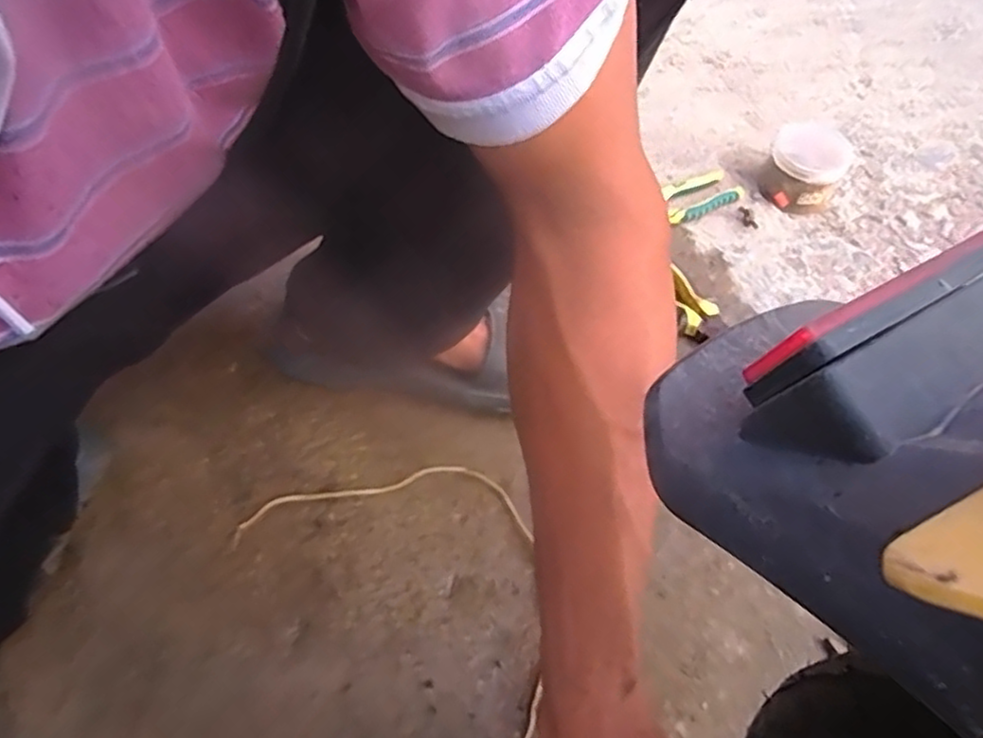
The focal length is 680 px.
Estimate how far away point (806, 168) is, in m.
0.767
